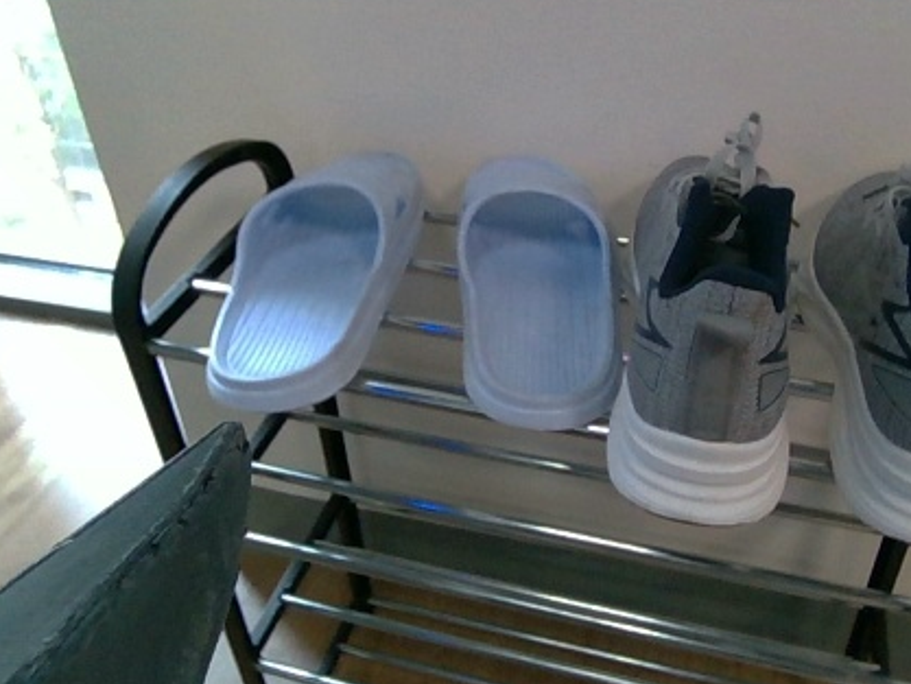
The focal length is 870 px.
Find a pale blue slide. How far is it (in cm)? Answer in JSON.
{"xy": [328, 241], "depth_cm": 54.1}
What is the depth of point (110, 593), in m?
0.071
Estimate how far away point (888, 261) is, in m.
0.392
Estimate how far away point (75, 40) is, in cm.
63.0
